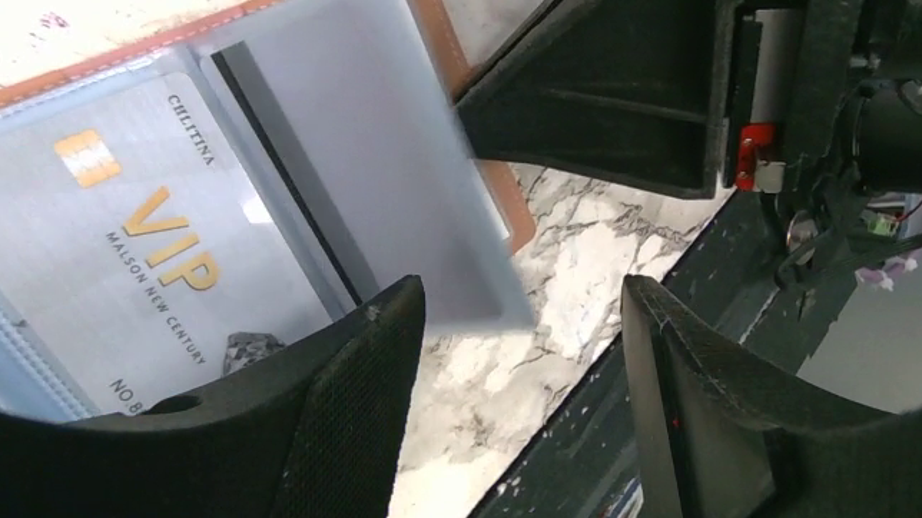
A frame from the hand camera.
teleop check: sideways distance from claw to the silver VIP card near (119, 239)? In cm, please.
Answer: left: 9.2 cm
